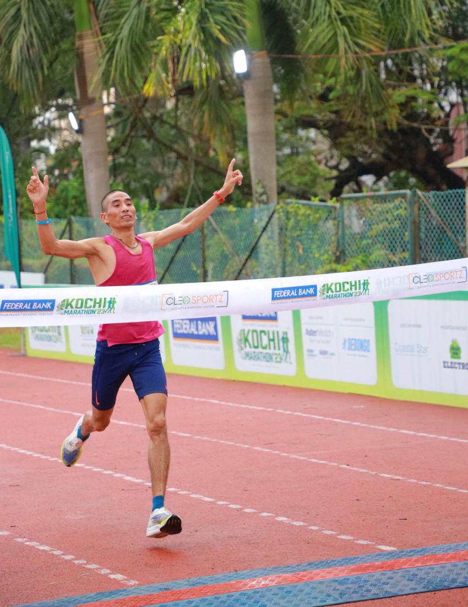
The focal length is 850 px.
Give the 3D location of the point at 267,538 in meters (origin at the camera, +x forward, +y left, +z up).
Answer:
(5.35, -0.21, -1.48)

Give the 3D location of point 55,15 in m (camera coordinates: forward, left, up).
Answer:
(18.12, 3.81, 6.15)

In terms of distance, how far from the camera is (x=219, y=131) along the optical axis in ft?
56.6

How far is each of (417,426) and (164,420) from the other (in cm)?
456

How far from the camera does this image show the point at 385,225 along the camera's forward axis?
13.0 m

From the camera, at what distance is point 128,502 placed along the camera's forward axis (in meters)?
6.34

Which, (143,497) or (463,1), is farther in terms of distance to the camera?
(463,1)

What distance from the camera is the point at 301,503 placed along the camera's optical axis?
20.4 ft

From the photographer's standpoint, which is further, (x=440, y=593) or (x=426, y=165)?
(x=426, y=165)

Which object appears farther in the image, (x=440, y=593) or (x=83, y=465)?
(x=83, y=465)

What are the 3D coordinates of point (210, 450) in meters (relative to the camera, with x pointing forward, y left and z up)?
(8.23, 0.23, -1.43)

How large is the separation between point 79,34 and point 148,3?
2886 mm

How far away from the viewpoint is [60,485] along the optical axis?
696 cm

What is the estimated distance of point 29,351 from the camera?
17297 millimetres

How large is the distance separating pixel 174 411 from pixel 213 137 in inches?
332

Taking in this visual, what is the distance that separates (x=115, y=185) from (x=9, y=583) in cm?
2091

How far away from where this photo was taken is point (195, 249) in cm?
1622

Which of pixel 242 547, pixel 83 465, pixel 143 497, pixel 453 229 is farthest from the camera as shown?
pixel 453 229

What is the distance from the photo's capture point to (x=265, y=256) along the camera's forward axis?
14.9 m

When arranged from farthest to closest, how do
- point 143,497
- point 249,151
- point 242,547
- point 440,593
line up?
point 249,151 → point 143,497 → point 242,547 → point 440,593

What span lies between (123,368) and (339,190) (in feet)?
77.3

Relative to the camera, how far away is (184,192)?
26734 millimetres

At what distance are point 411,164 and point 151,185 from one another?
26.6ft
